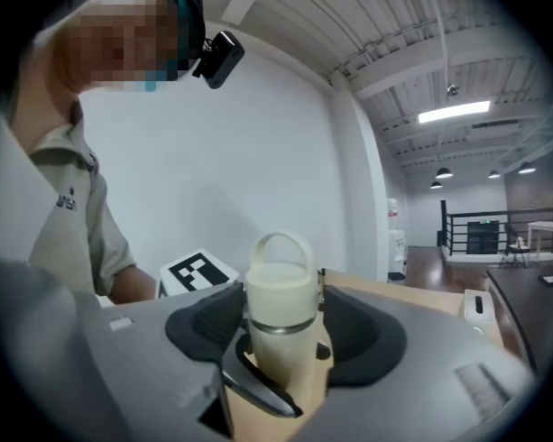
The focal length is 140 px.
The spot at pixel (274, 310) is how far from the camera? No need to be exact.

The camera is 8 centimeters from the spot at pixel (274, 310).

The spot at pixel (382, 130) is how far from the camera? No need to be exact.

The camera is 201 centimeters from the spot at pixel (382, 130).

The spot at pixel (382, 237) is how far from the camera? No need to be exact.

The camera is 112 centimeters from the spot at pixel (382, 237).

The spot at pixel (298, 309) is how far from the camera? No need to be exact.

The camera is 8 centimeters from the spot at pixel (298, 309).

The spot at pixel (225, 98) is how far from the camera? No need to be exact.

The camera is 56 centimeters from the spot at pixel (225, 98).

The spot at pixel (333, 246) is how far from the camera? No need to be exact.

The camera is 48 centimeters from the spot at pixel (333, 246).

